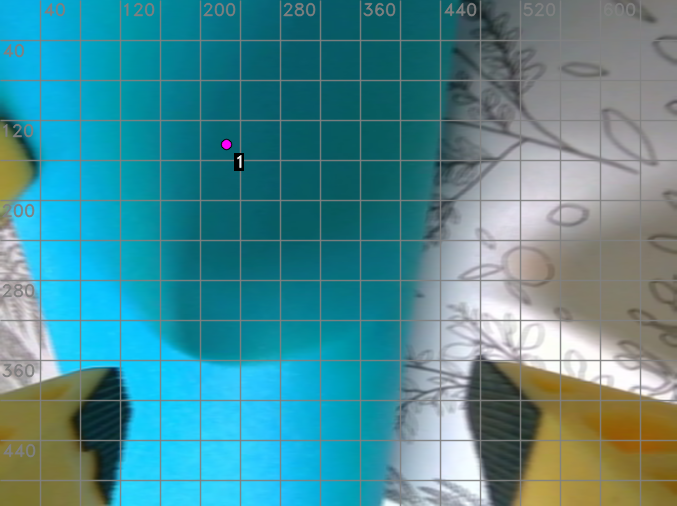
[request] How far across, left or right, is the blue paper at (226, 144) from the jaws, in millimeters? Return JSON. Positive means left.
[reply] {"left_mm": 13}
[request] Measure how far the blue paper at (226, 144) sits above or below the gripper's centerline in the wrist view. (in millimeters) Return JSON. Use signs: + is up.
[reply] {"up_mm": 43}
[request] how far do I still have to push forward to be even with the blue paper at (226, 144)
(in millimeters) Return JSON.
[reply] {"value_mm": 13}
